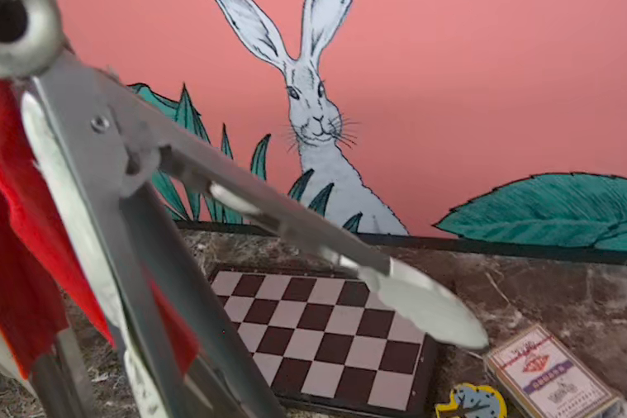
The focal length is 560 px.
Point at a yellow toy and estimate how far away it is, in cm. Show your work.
Pixel: (471, 415)
Endpoints: (436, 417), (507, 417)
Size in the image = 507 − 436 = 71 px
True size ≈ 5.5 cm
Distance from the camera = focal length × true size / size in the image = 560 × 5.5 / 71 = 43.4 cm
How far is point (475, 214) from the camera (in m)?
0.62
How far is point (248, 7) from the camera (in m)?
0.57
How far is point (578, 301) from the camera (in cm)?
51.3
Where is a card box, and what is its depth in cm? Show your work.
Pixel: (551, 385)
Endpoints: (521, 412), (580, 361)
Size in the image = √((580 − 521)² + (412 − 361)²) = 78 px
True size ≈ 6.4 cm
Distance from the camera = focal length × true size / size in the image = 560 × 6.4 / 78 = 45.9 cm
